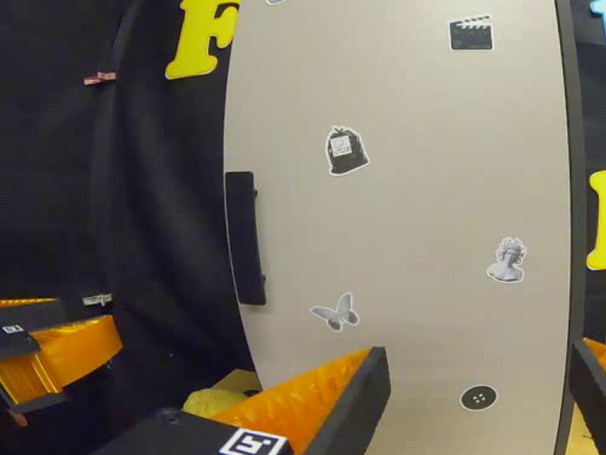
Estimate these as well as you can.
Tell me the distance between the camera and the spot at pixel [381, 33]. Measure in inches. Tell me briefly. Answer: The spot at pixel [381, 33] sits about 12.6 in away.
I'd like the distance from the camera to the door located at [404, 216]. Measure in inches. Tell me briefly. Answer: I'd estimate 13.3 in.
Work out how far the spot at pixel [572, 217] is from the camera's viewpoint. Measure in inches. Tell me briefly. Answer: It's 11.6 in away.
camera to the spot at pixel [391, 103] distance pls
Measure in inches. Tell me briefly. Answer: 12.8 in or so.
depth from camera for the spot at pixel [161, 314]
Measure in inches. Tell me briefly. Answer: 38.8 in from the camera.
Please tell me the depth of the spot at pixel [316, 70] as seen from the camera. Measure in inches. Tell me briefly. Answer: Approximately 13.4 in.
